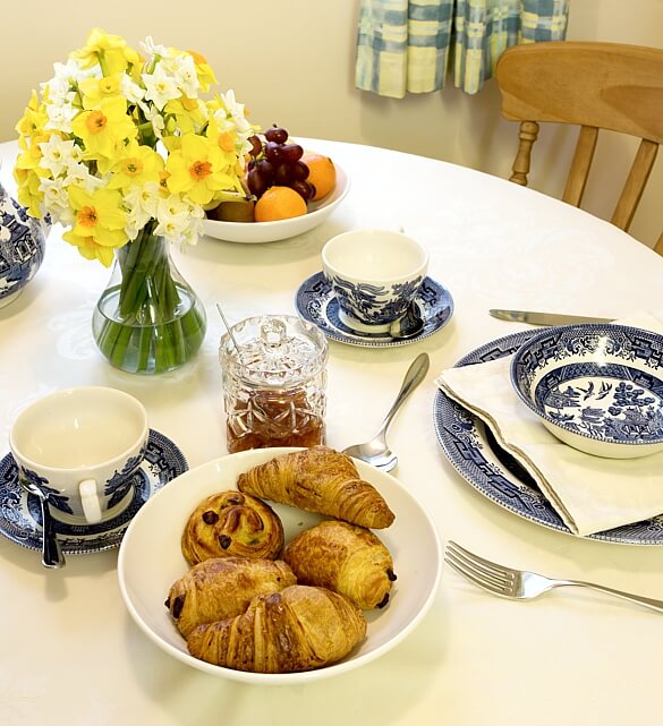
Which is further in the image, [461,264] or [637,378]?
[461,264]

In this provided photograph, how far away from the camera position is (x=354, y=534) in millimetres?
710

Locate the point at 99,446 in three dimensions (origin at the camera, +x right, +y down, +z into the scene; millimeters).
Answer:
(-220, 80, 829)

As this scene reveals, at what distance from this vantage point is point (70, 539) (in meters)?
0.78

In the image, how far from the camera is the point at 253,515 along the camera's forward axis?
73 centimetres

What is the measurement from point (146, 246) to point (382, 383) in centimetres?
31

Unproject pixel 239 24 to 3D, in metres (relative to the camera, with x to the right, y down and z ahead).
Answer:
(-0.22, -0.83, 2.13)

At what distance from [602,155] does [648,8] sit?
381mm

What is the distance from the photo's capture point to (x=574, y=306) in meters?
1.16

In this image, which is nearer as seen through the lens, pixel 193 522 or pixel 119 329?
pixel 193 522

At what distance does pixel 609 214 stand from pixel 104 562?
2.04 m

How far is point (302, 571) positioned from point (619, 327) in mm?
504

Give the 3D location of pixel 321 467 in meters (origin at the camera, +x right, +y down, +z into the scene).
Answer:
(-0.01, 0.09, 0.74)

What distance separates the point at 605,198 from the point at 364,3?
861 mm

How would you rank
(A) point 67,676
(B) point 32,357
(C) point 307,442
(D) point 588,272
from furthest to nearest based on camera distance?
(D) point 588,272 → (B) point 32,357 → (C) point 307,442 → (A) point 67,676

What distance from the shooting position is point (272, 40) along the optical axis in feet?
7.15

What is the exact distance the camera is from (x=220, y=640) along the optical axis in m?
0.62

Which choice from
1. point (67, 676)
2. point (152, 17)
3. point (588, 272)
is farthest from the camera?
point (152, 17)

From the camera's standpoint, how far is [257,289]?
1186 millimetres

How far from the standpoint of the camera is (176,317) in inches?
39.6

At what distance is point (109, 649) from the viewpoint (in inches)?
27.4

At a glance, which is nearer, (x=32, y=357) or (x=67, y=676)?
(x=67, y=676)

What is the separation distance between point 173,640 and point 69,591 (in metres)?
0.15
